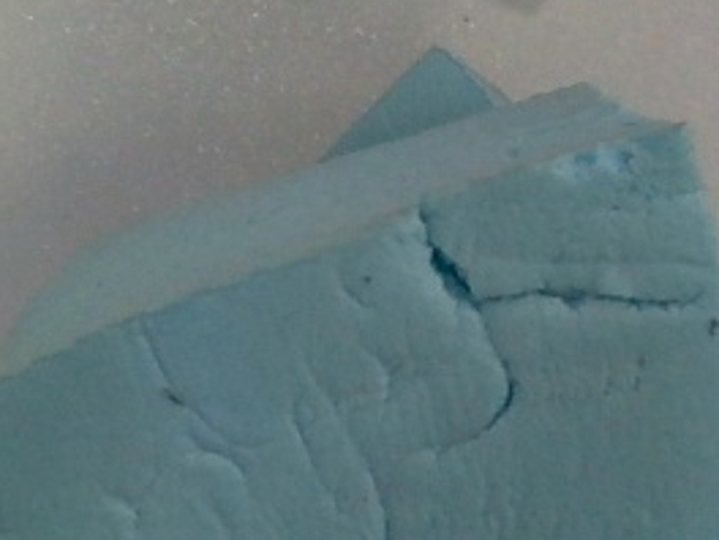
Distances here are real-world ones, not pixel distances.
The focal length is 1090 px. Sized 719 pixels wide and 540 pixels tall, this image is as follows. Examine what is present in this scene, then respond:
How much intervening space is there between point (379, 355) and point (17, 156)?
16.5cm

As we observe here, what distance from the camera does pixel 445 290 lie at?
0.070m

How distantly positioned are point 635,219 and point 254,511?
0.102ft

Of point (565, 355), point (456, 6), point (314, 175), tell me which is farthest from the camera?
point (456, 6)

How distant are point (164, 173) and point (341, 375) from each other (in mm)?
145

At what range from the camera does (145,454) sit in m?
0.072

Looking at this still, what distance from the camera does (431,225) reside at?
0.070 meters

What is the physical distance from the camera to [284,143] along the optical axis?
20.3 cm

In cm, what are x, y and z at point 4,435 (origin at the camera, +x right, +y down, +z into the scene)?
(-2.4, 1.1, 7.2)

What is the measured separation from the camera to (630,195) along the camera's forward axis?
0.230ft

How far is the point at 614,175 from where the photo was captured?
70mm

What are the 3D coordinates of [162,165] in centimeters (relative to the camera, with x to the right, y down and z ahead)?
(-3.8, -2.0, 20.9)

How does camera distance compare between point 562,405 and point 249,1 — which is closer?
point 562,405

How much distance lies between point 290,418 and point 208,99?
0.144 metres

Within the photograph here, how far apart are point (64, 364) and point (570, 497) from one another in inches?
1.35

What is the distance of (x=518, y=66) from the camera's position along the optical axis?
0.192m

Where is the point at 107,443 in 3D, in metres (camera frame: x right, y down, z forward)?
(-0.017, 0.012, 0.072)

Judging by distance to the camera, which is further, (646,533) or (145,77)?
(145,77)

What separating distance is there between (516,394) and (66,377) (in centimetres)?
3.0

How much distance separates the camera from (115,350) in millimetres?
71

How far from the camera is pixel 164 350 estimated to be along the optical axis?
2.80 inches

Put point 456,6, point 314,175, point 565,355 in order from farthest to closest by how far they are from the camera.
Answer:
point 456,6 > point 314,175 > point 565,355
